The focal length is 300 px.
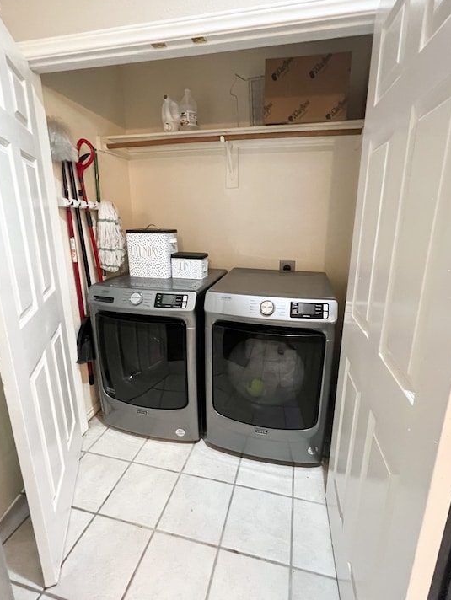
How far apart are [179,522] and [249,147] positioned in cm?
211

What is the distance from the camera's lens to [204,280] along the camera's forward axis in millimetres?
1796

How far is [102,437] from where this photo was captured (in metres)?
1.89

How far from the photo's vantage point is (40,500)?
105cm

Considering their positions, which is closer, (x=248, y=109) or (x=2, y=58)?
(x=2, y=58)

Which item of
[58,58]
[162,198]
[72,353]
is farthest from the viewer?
[162,198]

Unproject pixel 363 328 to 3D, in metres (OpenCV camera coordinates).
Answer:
(0.44, 0.09, 0.94)

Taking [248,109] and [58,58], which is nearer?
[58,58]

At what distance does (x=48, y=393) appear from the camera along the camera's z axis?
1225 millimetres

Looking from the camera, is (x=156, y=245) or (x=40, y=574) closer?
(x=40, y=574)

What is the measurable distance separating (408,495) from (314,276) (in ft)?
4.57

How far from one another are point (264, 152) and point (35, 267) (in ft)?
4.94

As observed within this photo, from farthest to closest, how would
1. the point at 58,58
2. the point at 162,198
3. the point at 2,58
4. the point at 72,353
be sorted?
the point at 162,198
the point at 72,353
the point at 58,58
the point at 2,58

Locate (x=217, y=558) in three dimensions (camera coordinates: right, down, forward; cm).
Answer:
(-3, 103, 125)

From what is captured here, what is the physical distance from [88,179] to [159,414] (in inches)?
58.1

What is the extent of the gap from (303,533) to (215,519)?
39 cm

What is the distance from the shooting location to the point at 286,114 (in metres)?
1.62

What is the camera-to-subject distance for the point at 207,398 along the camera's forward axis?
5.52ft

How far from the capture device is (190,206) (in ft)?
7.07

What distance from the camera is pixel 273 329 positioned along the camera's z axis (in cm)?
144

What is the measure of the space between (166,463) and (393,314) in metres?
1.51

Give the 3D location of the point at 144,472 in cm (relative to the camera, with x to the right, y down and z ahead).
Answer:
(-43, 91, 165)

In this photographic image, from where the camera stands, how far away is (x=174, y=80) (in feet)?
6.53
